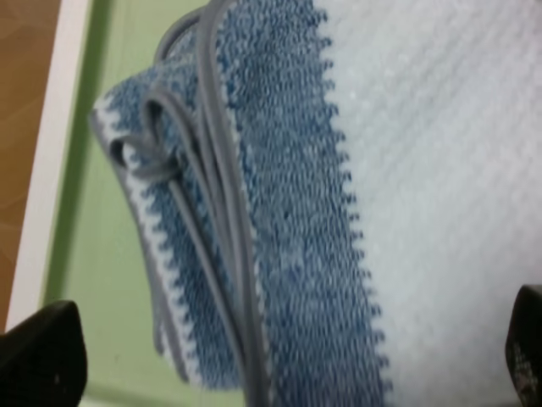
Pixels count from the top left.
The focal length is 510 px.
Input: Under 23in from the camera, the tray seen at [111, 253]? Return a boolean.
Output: true
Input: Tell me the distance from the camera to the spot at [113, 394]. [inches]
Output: 11.1in
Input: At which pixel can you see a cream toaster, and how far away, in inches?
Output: not in this picture
